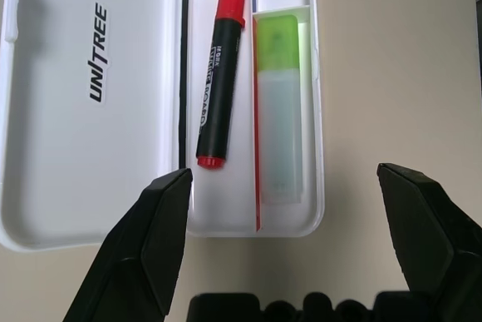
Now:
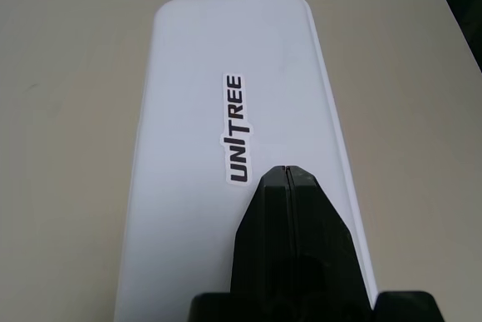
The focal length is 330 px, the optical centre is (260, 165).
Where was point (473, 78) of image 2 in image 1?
[454, 4]
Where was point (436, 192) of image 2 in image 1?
[388, 114]
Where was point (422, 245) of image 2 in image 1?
[366, 152]
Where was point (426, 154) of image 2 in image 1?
[388, 82]
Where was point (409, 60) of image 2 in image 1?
out of view
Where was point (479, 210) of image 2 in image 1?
[417, 128]
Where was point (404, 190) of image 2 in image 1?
[363, 112]
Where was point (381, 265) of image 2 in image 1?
[334, 165]
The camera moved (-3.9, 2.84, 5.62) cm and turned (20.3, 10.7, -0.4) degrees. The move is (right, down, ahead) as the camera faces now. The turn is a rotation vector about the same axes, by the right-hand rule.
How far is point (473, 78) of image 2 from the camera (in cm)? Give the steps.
Same point in image 1: (454, 4)
Lens distortion: small
Without the rotation = (454, 4) rotated by (-20.3, -10.7, 0.4) degrees = (365, 140)
Parallax in x = 365 - 473 = -108 px
Pixels from centre = 365 - 260 = 105 px
Depth = (focal length * move right - pixels from centre * move ahead) / parallax = (330 * (-3.9) - 105 * 5.62) / (-108) = (-1287 - 590.1) / (-108) = -1877.1 / (-108) = 17.4 cm
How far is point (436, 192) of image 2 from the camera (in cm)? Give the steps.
Same point in image 1: (388, 114)
Lens distortion: small
Without the rotation = (388, 114) rotated by (-20.3, -10.7, 0.4) degrees = (321, 233)
Parallax in x = 321 - 436 = -115 px
Pixels from centre = 321 - 260 = 61 px
Depth = (focal length * move right - pixels from centre * move ahead) / parallax = (330 * (-3.9) - 61 * 5.62) / (-115) = (-1287 - 342.82) / (-115) = -1629.82 / (-115) = 14.2 cm
